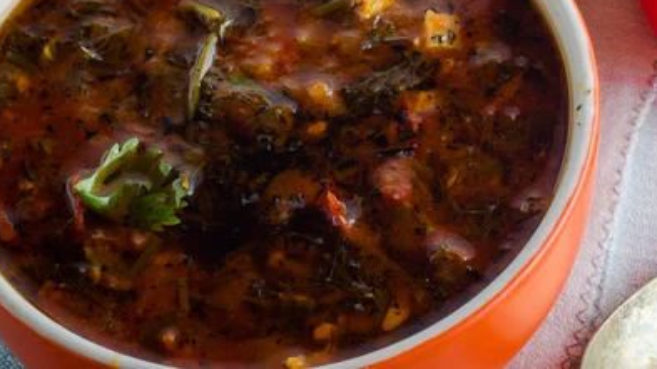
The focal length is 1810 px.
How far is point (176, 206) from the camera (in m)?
0.388
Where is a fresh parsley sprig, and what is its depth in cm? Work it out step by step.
Location: (136, 187)
Edge pixels: (76, 181), (186, 197)
Apparent size = √((186 − 76)² + (197 − 181)²) = 111 px
Real size ≈ 2.4 cm
Depth = focal length × real size / apparent size = 1810 × 2.4 / 111 = 39.1 cm
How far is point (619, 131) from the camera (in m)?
0.483
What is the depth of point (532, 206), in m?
0.391
